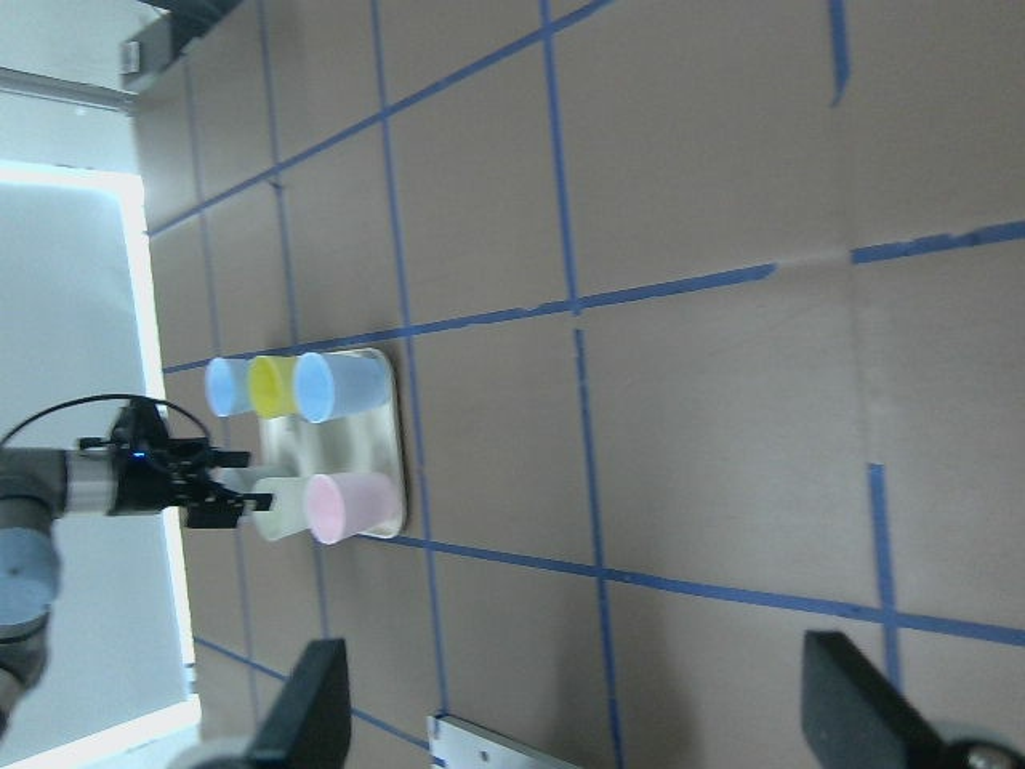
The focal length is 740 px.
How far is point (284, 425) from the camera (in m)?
1.03
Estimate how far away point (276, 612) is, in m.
1.09
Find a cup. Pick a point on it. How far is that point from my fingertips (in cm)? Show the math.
Where the fingertips would meet: at (570, 652), depth ≈ 16.0 cm
Cup: at (346, 503), depth ≈ 79.5 cm
Ahead = object depth − fingertip depth = 79.5 − 16.0 = 63.5 cm
Right of the fingertips ≈ -19.2 cm
Down from the fingertips ≈ 7.0 cm
Total distance = √(ahead² + right² + down²) = √(63.5² + (-19.2)² + 7.0²) = 66.7 cm
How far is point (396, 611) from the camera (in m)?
0.88
